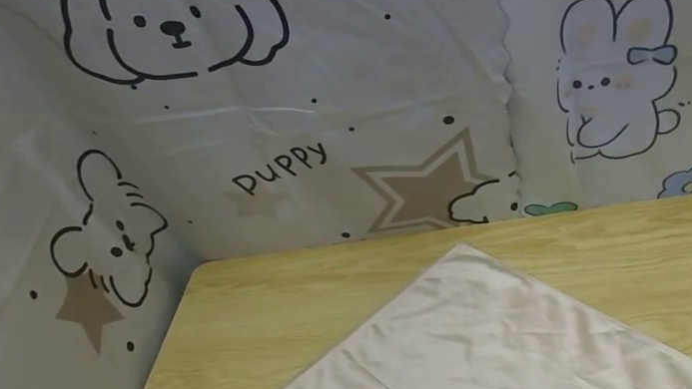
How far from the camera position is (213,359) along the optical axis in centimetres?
68.1

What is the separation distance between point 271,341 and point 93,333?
8.13 inches

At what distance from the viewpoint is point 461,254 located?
2.301ft

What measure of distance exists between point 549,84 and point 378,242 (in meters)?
0.37

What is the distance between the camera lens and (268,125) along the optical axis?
2.049ft

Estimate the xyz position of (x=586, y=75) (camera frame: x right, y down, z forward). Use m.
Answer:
(0.291, -0.162, 0.571)

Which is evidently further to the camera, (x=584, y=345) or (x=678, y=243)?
(x=678, y=243)

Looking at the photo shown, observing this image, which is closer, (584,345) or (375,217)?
(584,345)

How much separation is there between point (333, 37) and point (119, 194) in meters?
0.41

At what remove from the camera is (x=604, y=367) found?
1.689ft

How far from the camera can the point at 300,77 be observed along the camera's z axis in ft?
1.88

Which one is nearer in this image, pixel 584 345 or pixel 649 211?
pixel 584 345

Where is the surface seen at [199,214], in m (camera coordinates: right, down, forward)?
(-0.209, 0.032, 0.760)

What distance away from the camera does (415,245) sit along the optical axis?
0.75 m

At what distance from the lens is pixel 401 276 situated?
0.71 metres

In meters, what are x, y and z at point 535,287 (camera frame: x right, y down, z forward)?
(0.247, 0.136, 0.620)

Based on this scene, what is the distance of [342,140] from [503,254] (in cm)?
28.7

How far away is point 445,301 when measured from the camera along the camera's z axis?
0.65 meters

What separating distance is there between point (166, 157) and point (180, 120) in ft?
0.26

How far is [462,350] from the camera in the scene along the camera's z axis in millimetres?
583

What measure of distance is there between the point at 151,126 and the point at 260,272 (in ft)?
0.94
